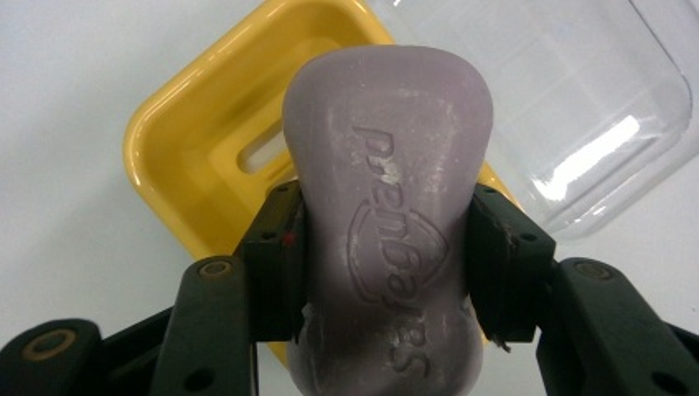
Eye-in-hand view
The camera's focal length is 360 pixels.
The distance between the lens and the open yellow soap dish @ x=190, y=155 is 129 millimetres.
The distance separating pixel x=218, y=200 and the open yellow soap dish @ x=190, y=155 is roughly 19 millimetres.
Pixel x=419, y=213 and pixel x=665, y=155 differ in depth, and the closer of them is pixel x=419, y=213.
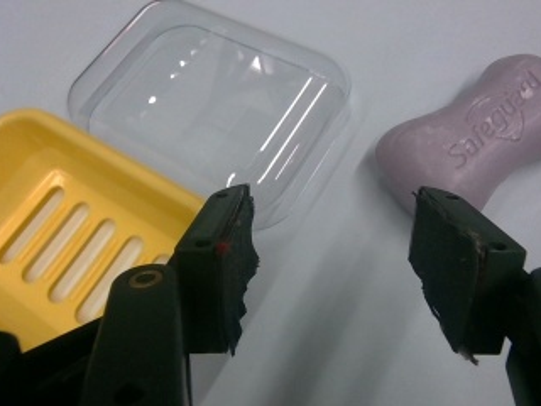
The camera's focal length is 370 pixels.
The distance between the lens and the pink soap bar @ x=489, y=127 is 138 millimetres.
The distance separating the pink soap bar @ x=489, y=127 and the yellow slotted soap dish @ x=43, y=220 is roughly 204 millimetres.
